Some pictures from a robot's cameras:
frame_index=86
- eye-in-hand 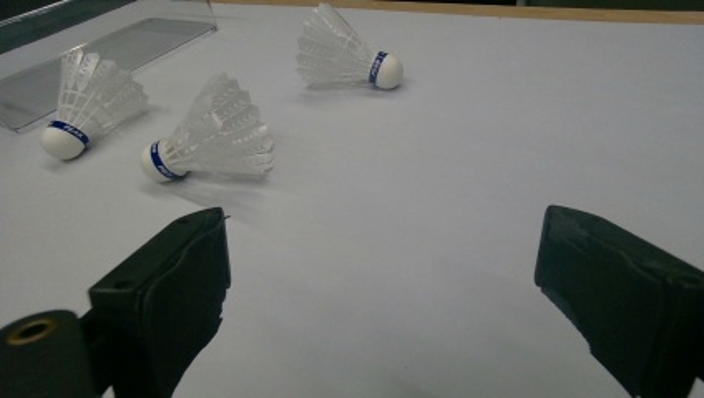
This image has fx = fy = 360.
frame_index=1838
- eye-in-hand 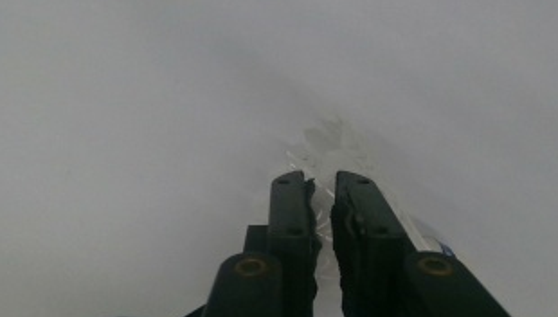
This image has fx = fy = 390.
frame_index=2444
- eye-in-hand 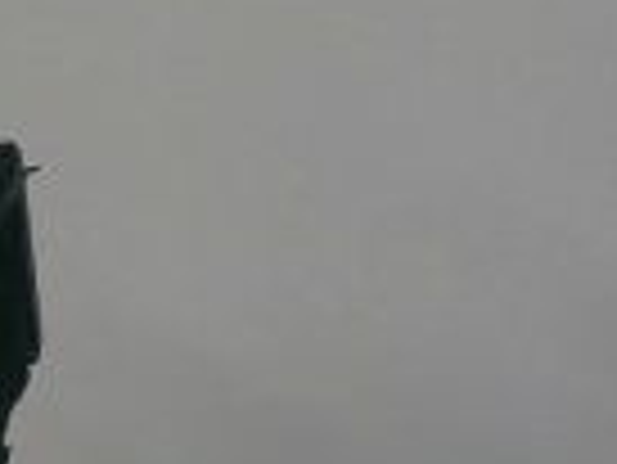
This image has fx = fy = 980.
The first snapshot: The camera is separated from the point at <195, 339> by 7.4 centimetres.
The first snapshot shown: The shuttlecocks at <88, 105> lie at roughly 27.7 centimetres from the camera.
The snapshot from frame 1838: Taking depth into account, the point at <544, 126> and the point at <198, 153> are 15.0 centimetres apart.
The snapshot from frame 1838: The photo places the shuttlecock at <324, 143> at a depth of 15.7 centimetres.
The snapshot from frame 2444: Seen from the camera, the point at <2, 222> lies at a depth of 8.6 centimetres.
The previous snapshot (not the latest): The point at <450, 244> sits 15.7 centimetres from the camera.
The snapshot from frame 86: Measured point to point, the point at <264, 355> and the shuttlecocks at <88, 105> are 25.2 centimetres apart.
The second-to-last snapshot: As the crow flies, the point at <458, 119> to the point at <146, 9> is 13.6 centimetres.
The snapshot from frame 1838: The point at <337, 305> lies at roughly 14.4 centimetres from the camera.
